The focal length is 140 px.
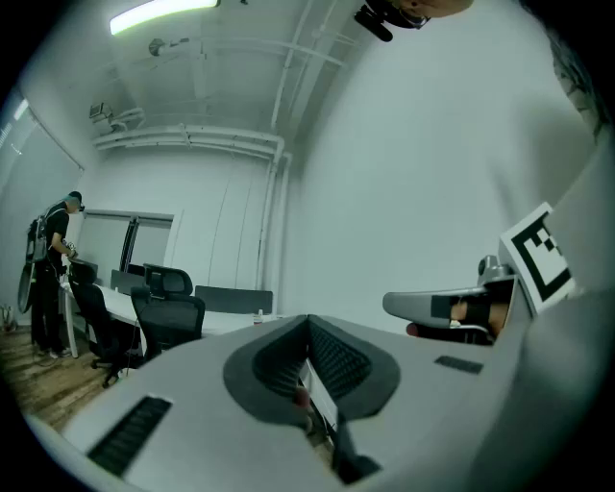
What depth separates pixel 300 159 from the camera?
2190mm

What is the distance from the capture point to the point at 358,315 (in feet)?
2.095

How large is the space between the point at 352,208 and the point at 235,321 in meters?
1.254

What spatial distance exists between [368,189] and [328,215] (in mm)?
455

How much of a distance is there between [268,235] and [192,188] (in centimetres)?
119.0

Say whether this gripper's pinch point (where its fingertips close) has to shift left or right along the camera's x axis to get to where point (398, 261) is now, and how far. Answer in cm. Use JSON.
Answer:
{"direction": "right", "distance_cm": 33.0}

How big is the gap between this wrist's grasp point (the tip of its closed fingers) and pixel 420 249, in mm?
473

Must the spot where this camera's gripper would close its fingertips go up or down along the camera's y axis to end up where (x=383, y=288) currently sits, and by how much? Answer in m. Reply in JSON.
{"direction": "down", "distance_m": 0.124}

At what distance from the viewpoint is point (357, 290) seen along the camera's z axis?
2.243 feet

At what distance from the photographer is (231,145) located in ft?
5.236

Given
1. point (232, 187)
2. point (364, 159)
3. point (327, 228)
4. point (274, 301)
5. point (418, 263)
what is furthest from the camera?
point (232, 187)

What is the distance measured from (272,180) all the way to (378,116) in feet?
5.016

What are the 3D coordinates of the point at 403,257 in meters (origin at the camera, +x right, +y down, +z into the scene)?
(0.347, 0.045, 0.472)

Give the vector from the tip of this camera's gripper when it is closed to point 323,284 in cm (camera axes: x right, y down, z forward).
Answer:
(10.7, 24.1, 92.7)

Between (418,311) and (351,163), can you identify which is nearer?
(418,311)

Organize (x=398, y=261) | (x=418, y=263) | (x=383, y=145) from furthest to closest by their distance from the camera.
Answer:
(x=383, y=145)
(x=398, y=261)
(x=418, y=263)

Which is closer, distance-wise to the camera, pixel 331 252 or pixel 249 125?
pixel 331 252

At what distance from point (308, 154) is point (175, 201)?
190.5cm

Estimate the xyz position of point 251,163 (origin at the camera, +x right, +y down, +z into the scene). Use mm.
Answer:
(-814, -1174, 1867)

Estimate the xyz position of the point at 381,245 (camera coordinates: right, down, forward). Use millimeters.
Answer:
(315, 3, 585)

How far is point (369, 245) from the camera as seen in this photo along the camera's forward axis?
0.655 m

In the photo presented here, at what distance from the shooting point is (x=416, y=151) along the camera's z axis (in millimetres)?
421

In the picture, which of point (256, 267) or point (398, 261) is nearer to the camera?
point (398, 261)

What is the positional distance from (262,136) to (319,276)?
1.788 meters

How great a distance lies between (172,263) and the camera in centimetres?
126.6

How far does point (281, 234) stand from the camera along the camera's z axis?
67.09 inches

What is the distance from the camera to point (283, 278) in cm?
168.7
